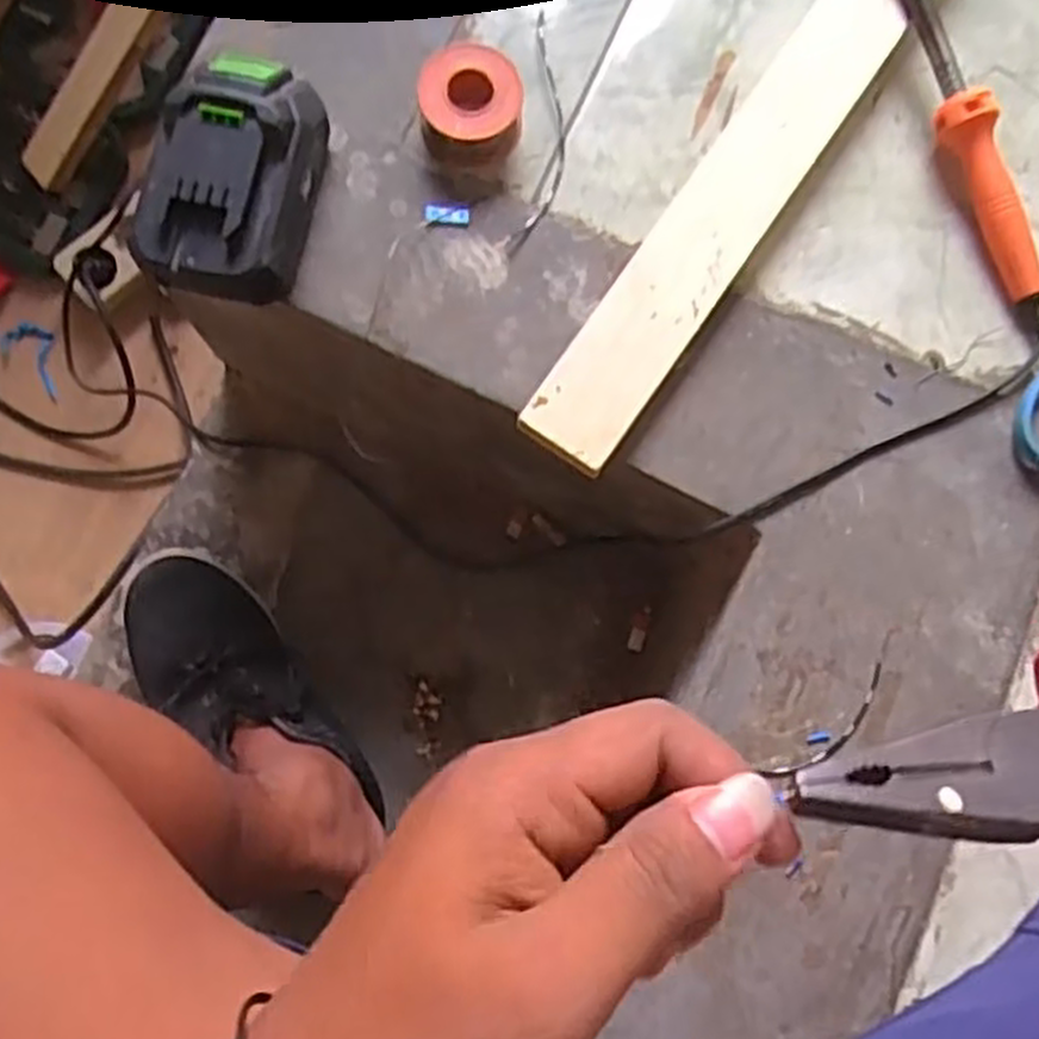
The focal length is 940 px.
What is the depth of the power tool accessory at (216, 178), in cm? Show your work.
Endpoints: (264, 59), (203, 295)
Physical size: about 12.9 cm
Apparent size = sqrt((264 - 203)^2 + (295 - 59)^2) = 244 px
Distance from the camera = focal length * physical size / apparent size = 940 * 12.9 / 244 = 49.7 cm
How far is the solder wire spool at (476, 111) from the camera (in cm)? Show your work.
Endpoints: (468, 40), (468, 167)
Physical size: about 7.0 cm
Apparent size = 167 - 40 = 127 px
Distance from the camera = focal length * physical size / apparent size = 940 * 7.0 / 127 = 51.8 cm
